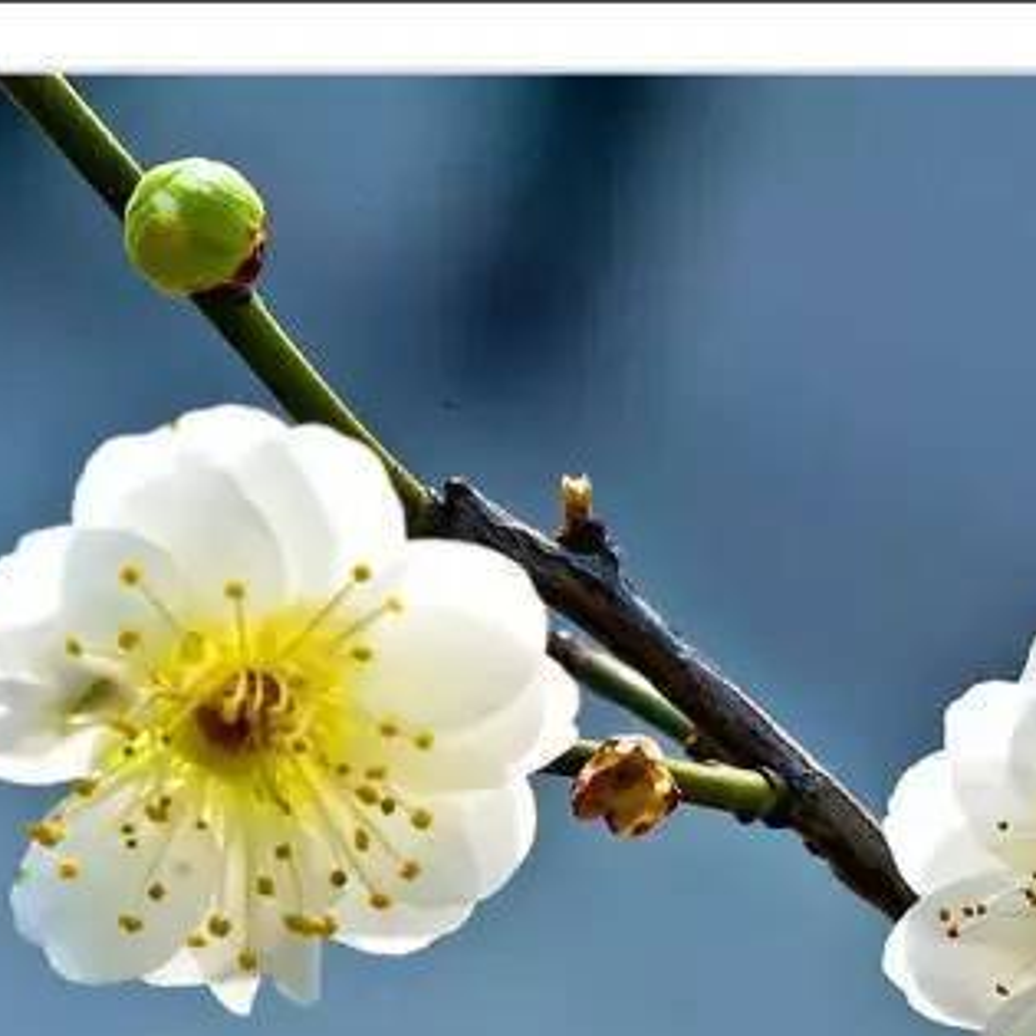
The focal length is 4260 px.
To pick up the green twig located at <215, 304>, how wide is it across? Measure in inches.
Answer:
0.1 in
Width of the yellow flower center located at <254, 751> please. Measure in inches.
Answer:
0.7 in
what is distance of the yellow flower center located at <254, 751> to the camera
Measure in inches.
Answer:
7.5 in
